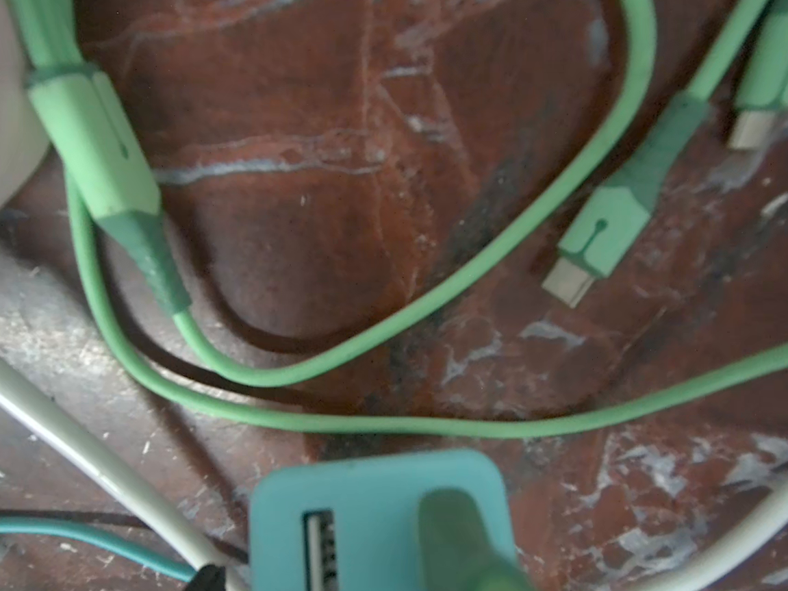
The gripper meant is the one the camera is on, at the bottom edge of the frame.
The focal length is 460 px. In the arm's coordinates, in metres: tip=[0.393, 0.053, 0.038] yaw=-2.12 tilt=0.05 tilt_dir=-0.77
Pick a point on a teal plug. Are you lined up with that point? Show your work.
Teal plug: at (352, 549)
Spot straight below the gripper: (345, 478)
Error right in the picture: about 0.001 m
Error up in the picture: about 0.027 m, ignoring height (the point only appears below the landing spot because of the viewpoint)
Picture right, in the arm's axes = (cos(yaw), sin(yaw)) = (cos(-2.12), sin(-2.12)) = (-0.522, -0.853)
Picture up, in the arm's axes = (-sin(yaw), cos(yaw)) = (0.853, -0.522)
Move = error right * picture right + error up * picture up = 0.001 * (-0.522, -0.853) + 0.027 * (0.853, -0.522) = (0.023, -0.015) m
Goal = tip + move = (0.393, 0.053) + (0.023, -0.015) = (0.416, 0.038) m
Length of the move = sqrt(0.023^2 + (-0.015)^2) = 0.027 m
Lined up (within 0.02 m)? 0.027 >= 0.02, so no
